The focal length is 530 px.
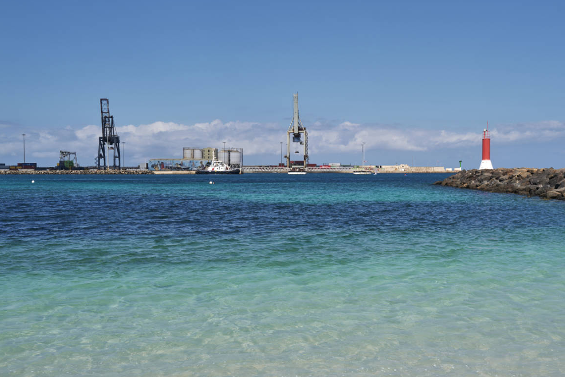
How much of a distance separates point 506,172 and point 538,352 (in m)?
48.6

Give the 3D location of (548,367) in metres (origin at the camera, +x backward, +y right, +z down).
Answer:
(-4.44, 2.40, 1.63)

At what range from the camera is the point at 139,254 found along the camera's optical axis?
12002 millimetres

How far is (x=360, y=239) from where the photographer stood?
1441 cm

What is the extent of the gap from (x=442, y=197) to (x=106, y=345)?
34.7 m

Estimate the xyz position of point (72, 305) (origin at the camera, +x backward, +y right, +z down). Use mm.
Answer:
(-7379, -2724, 1558)

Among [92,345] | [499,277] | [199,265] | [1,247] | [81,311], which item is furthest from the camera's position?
[1,247]

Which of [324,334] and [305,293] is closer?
[324,334]

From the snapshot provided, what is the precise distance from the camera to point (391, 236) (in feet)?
49.5

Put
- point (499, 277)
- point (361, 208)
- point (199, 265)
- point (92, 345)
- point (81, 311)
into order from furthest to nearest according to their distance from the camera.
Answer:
point (361, 208), point (199, 265), point (499, 277), point (81, 311), point (92, 345)

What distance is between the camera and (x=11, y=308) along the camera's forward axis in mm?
7245

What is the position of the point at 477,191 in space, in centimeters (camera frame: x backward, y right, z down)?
(-4428, 1696, 24)

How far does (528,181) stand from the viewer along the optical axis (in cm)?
3908

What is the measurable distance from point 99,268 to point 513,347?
25.1 ft

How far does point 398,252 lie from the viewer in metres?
11.8

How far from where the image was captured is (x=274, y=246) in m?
13.2

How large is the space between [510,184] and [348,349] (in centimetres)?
3949

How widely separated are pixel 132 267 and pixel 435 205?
22317mm

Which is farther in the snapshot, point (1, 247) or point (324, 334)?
point (1, 247)

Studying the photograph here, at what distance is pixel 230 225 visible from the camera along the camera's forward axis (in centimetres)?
1903

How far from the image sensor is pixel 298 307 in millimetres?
6995

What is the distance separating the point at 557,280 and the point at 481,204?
20.9 metres

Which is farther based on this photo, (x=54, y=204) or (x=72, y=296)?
(x=54, y=204)
